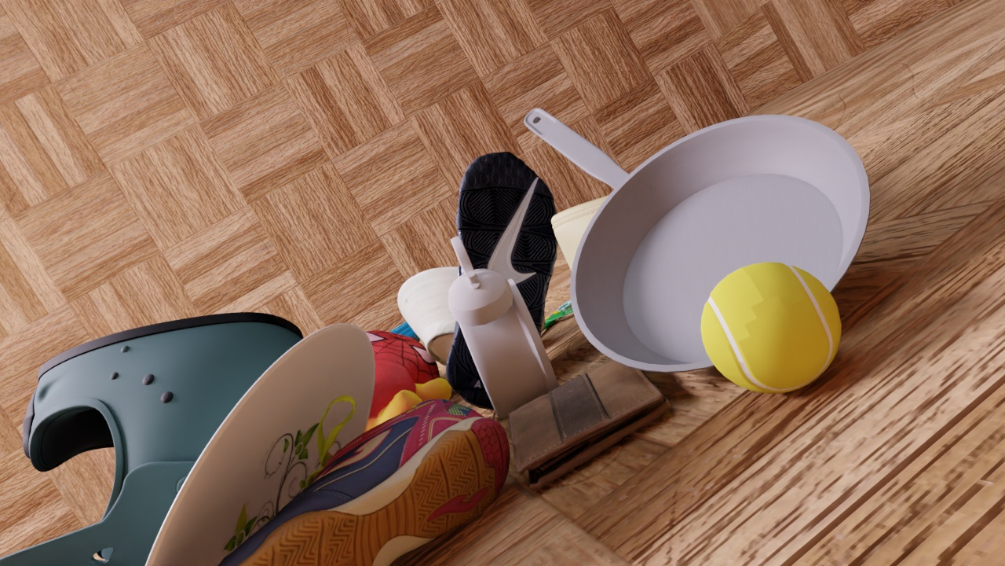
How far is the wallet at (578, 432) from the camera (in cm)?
47.4
